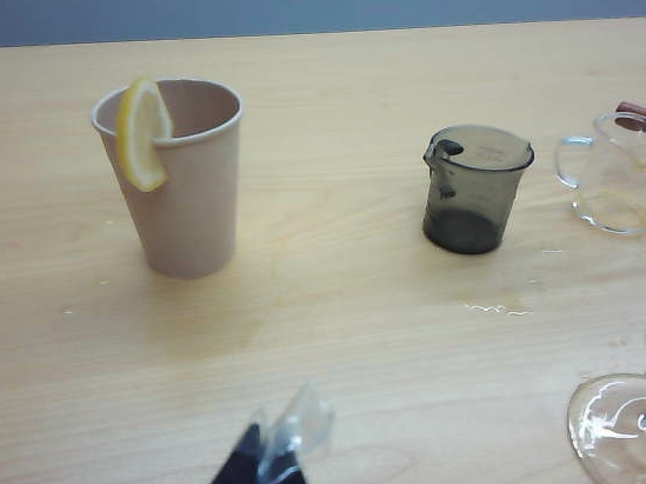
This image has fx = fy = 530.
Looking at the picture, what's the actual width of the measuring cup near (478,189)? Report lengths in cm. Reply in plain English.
I'd estimate 5.0cm.

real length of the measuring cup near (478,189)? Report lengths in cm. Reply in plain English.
around 8.1cm

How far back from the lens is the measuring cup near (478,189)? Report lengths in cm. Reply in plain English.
30.1cm from the camera.

